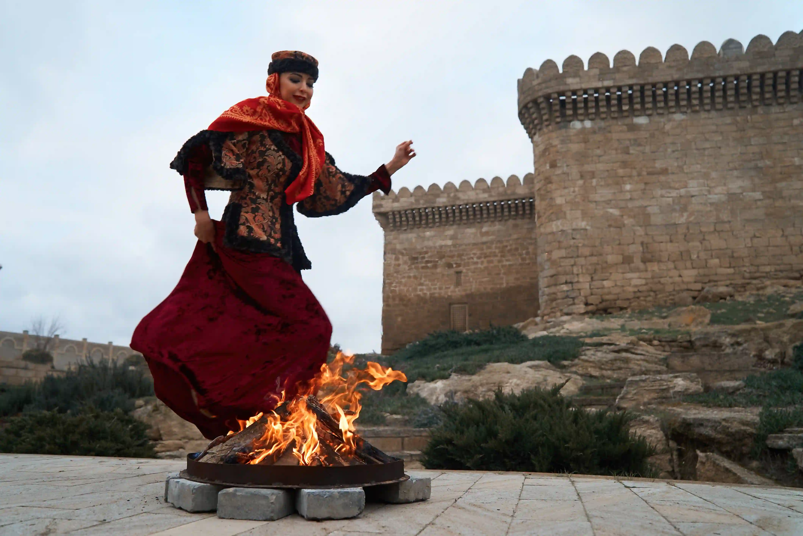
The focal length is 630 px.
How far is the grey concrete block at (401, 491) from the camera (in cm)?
285.9
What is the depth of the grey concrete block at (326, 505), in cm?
241.4
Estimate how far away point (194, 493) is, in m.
2.576
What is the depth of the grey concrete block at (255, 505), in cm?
240.8
